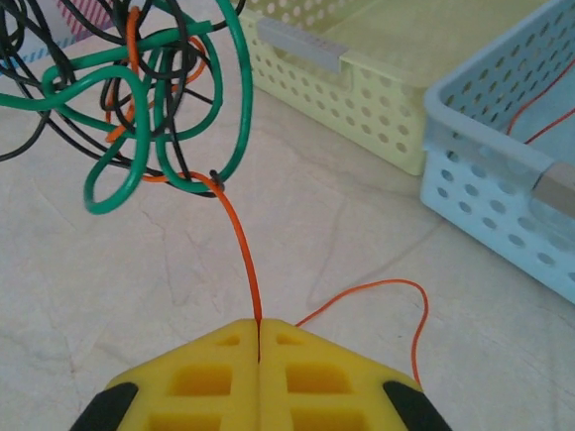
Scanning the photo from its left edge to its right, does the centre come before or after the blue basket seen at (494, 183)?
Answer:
before
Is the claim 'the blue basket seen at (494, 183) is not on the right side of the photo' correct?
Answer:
no
